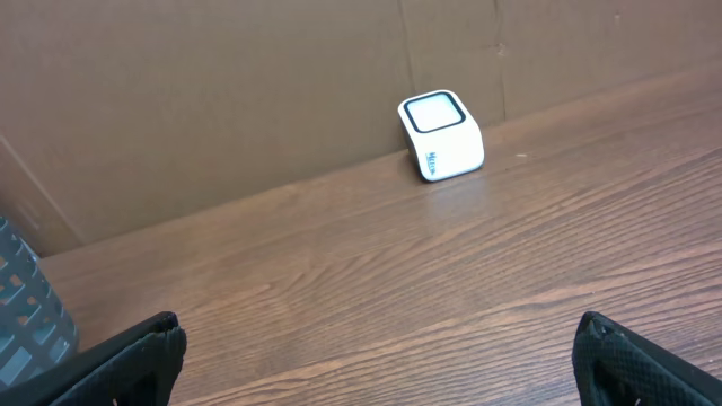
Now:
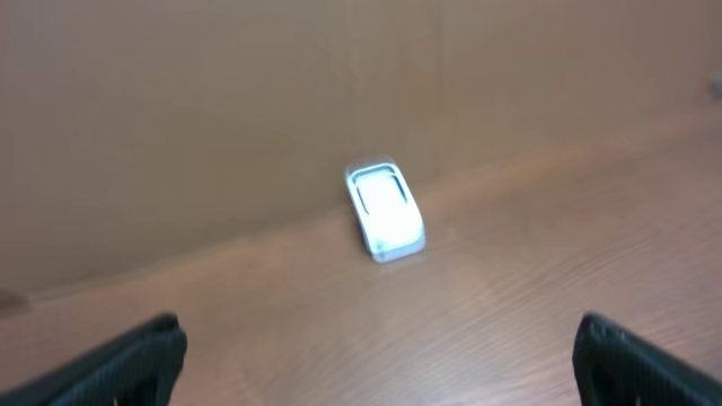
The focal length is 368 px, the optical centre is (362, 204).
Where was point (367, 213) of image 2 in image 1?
[417, 132]
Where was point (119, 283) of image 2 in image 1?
[169, 225]
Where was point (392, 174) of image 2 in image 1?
[448, 98]
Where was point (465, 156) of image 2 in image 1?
[536, 94]
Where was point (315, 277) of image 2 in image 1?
[360, 206]
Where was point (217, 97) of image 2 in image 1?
[265, 21]
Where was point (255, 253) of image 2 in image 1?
[301, 194]
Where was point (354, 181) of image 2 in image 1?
[406, 107]
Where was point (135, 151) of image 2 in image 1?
[191, 83]
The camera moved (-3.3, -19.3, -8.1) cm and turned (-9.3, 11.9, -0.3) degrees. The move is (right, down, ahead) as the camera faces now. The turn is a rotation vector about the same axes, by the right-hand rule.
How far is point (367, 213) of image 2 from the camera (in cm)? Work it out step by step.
In image 1: (417, 132)
Lens distortion: small
Corrected for the turn = (417, 132) rotated by (9.3, -11.9, 0.3) degrees = (341, 68)
Parallax in y = 68 − 213 = -145 px
Pixels from centre = 68 − 204 = -136 px
Depth = (focal length × move down − pixels from centre × move ahead) ÷ parallax = (368 × (-19.3) − (-136) × (-8.1)) ÷ (-145) = (-7102.4 − 1101.6) ÷ (-145) = -8204 ÷ (-145) = 56.6 cm
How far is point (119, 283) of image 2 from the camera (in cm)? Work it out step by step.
In image 1: (169, 225)
Lens distortion: small
Corrected for the turn = (169, 225) rotated by (9.3, -11.9, 0.3) degrees = (57, 162)
Parallax in y = 162 − 283 = -121 px
Pixels from centre = 162 − 204 = -42 px
Depth = (focal length × move down − pixels from centre × move ahead) ÷ parallax = (368 × (-19.3) − (-42) × (-8.1)) ÷ (-121) = (-7102.4 − 340.2) ÷ (-121) = -7442.6 ÷ (-121) = 61.5 cm
